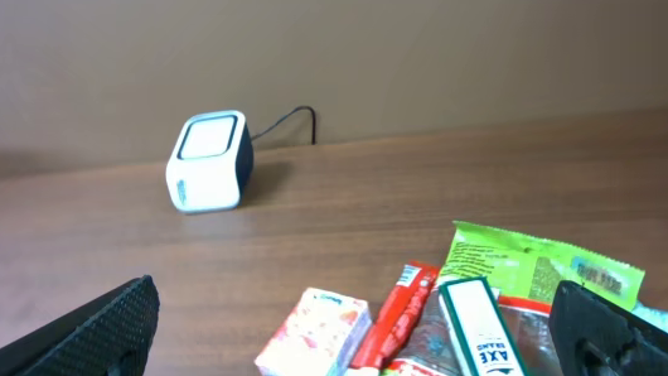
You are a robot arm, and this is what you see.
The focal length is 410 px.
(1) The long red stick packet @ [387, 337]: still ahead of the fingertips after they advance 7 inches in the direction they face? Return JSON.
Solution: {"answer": false}
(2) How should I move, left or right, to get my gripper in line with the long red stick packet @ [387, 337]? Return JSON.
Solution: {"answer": "right"}
